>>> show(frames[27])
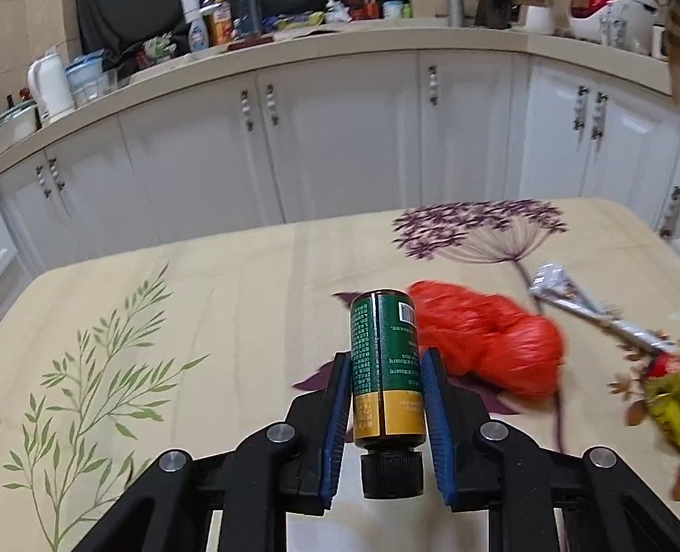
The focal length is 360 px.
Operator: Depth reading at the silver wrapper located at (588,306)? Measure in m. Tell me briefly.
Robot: The camera is 0.200 meters from the silver wrapper located at (588,306).
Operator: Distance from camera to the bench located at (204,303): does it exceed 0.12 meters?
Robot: yes
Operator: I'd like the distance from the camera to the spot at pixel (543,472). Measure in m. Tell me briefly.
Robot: About 0.056 meters from the camera.
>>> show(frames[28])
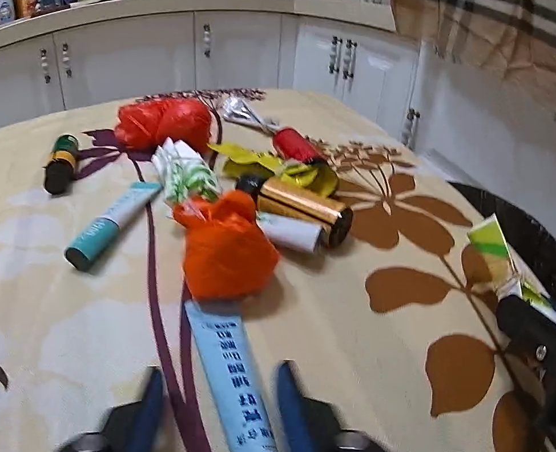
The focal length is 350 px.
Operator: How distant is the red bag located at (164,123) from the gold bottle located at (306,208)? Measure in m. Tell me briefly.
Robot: My estimate is 0.141 meters.
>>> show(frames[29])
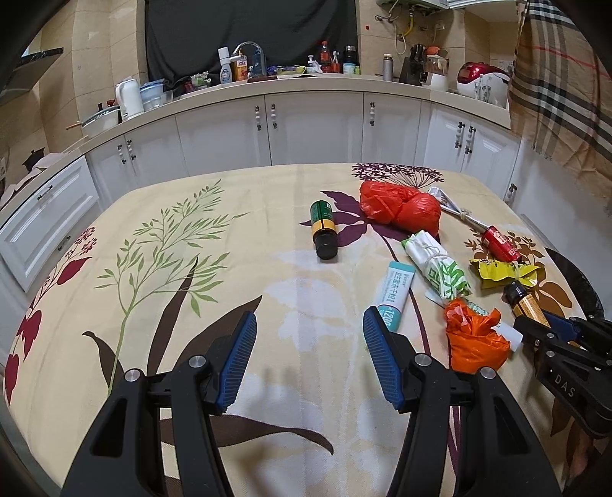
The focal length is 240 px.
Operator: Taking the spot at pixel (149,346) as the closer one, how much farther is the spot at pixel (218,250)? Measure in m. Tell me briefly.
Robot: The spot at pixel (218,250) is 0.084 meters farther back.
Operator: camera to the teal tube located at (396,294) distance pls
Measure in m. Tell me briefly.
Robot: About 0.167 meters from the camera.
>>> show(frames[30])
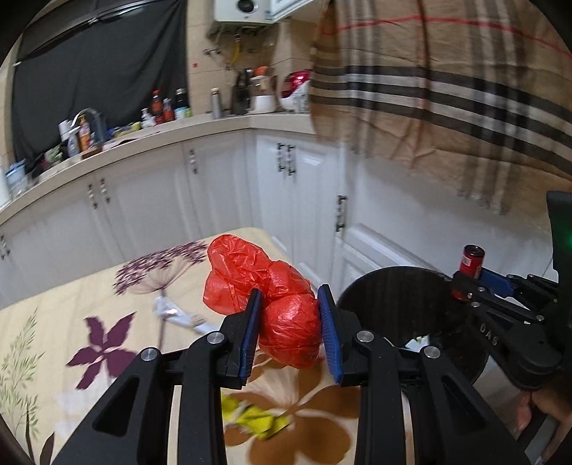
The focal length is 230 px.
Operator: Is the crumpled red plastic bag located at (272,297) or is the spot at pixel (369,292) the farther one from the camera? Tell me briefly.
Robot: The spot at pixel (369,292) is the more distant one.
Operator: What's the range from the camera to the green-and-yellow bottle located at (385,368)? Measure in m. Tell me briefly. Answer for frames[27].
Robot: 0.107 meters, roughly.
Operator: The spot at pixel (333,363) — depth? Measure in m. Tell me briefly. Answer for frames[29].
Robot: 0.141 meters, roughly.
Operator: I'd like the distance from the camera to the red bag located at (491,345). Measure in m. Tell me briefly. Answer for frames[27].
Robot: It's roughly 0.173 meters from the lens.
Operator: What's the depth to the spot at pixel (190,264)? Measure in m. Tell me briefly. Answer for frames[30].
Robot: The camera is 0.308 meters from the spot at pixel (190,264).
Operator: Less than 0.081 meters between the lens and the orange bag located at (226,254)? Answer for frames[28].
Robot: no
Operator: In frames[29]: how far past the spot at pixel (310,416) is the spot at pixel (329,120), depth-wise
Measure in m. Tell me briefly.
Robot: It's 0.811 meters deeper.
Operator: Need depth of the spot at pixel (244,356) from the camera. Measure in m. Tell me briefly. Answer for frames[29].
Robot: That's 0.089 meters.
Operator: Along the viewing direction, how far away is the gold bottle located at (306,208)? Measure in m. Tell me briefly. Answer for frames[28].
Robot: Looks like 0.190 meters.
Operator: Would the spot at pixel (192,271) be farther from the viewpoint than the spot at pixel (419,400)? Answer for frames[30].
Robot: yes
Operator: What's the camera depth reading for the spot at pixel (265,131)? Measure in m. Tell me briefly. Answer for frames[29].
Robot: Depth: 0.939 meters.
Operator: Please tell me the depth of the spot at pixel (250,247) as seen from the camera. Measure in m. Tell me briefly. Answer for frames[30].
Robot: 0.145 meters or so.
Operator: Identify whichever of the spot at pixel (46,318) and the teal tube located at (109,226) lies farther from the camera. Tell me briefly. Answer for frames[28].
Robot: I think the teal tube located at (109,226).
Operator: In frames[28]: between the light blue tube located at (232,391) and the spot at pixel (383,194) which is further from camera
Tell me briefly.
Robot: The spot at pixel (383,194) is farther.
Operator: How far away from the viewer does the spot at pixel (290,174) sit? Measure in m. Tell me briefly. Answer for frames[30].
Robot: About 0.830 meters from the camera.
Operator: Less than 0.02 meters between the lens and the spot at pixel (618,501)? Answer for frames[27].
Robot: no
